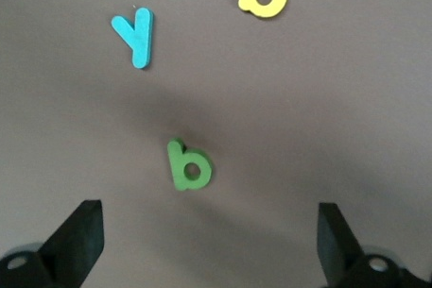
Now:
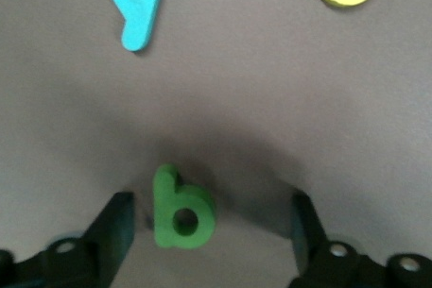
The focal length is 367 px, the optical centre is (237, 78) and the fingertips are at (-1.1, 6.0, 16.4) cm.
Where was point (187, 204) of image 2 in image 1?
[191, 160]
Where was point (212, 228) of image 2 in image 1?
[210, 172]
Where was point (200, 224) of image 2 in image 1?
[202, 171]
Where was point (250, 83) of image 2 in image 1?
[219, 76]
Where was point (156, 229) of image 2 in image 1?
[174, 179]
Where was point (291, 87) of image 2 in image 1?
[245, 74]
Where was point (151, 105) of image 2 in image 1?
[158, 100]
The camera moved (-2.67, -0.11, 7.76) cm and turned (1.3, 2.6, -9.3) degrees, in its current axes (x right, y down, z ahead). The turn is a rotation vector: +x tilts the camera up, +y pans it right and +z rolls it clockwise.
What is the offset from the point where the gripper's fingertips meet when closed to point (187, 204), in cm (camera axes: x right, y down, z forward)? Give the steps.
Match in image 1: (191, 160)
Lens distortion: small
Corrected for the turn = (191, 160) rotated by (-1.3, -2.6, 9.3) degrees = (160, 159)
Parallax in y = 159 - 204 = -45 px
Pixels from centre = 159 - 78 = 81 px
Depth = (focal length * move down - pixels from centre * move ahead) / parallax = (367 * (-0.11) - 81 * 7.76) / (-45) = (-40.37 - 628.56) / (-45) = -668.93 / (-45) = 14.9 cm
Right of the camera = (x - centre x) * depth / focal length = (187 - 237) * 14.9 / 367 = -2.0 cm
Down from the camera = (y - centre y) * depth / focal length = (204 - 78) * 14.9 / 367 = 5.1 cm
Offset = (right, down, depth) - fingertips = (-2.0, 5.1, 14.9) - (-1.1, 6.0, 16.4) = (-0.9, -0.9, -1.5) cm
Between the fingers? maybe
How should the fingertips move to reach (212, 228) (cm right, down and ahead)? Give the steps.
Match in image 1: (210, 172)
Lens distortion: small
Corrected for the turn = (210, 172) rotated by (-1.3, -2.6, 9.3) degrees = (177, 174)
Parallax in y = 174 - 228 = -54 px
Pixels from centre = 174 - 78 = 96 px
Depth = (focal length * move down - pixels from centre * move ahead) / parallax = (367 * (-0.11) - 96 * 7.76) / (-54) = (-40.37 - 744.96) / (-54) = -785.33 / (-54) = 14.5 cm
Right of the camera = (x - centre x) * depth / focal length = (212 - 237) * 14.5 / 367 = -1.0 cm
Down from the camera = (y - centre y) * depth / focal length = (228 - 78) * 14.5 / 367 = 5.9 cm
Offset = (right, down, depth) - fingertips = (-1.0, 5.9, 14.5) - (-1.1, 6.0, 16.4) = (0.1, -0.1, -1.9) cm
Between the fingers? yes
